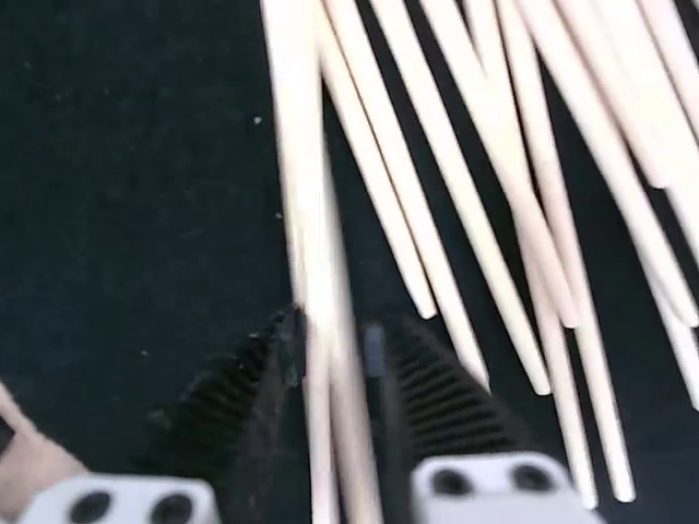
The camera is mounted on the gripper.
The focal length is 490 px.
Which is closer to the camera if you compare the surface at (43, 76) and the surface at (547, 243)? the surface at (43, 76)
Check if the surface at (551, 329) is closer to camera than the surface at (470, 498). no
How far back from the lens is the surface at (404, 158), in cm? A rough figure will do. roughly 12 cm
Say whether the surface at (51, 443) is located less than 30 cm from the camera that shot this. yes
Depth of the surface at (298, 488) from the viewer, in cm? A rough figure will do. roughly 15 cm
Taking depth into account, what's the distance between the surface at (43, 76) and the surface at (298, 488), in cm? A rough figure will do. roughly 12 cm
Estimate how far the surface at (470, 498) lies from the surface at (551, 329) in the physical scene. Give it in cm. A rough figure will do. roughly 8 cm
